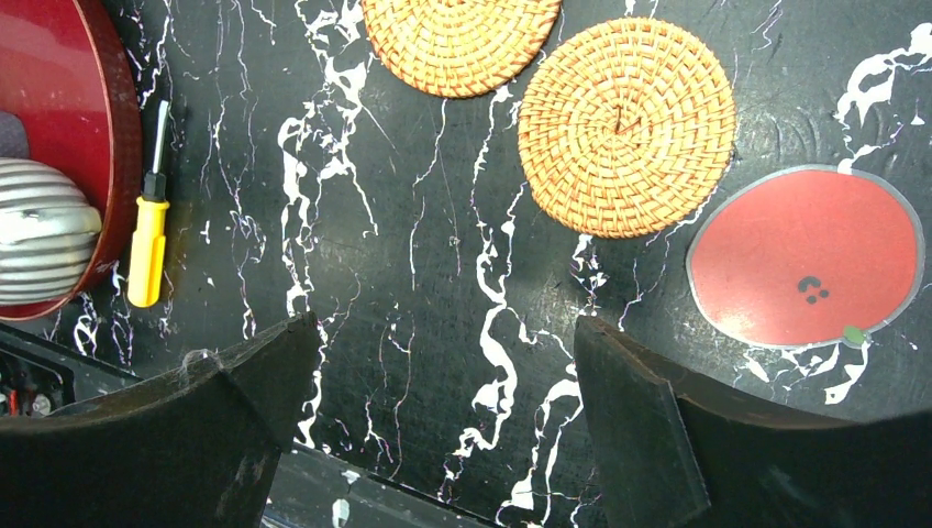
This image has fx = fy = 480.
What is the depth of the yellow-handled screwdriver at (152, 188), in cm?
33.8
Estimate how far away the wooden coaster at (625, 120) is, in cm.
21.4
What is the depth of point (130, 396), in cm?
8.3
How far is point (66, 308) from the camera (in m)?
0.39
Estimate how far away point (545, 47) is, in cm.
23.1
